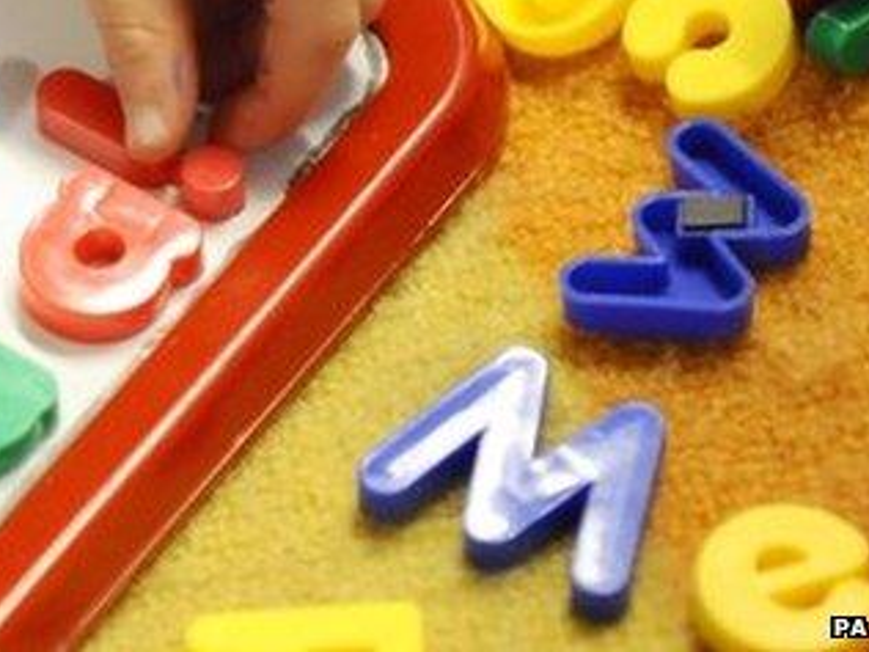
Q: Estimate depth: the spot at <471, 119>. Report lengths in cm. Format: JSON
A: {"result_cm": 61.3}
Q: Are the camera and the blue plastic letter seen at <526, 480> separated by more than 81 cm? Format: JSON
A: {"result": false}
Q: Given 30 cm, is the red plastic letter seen at <105, 259> nearer the camera than that? Format: JSON
A: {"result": false}
Q: Compute the depth of the spot at <83, 182> in camera coordinates. Report lengths in cm. Format: JSON
A: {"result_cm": 60.8}
Q: How far does the camera sit from the spot at <611, 196> in cm? Format: JSON
A: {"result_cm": 61.3}
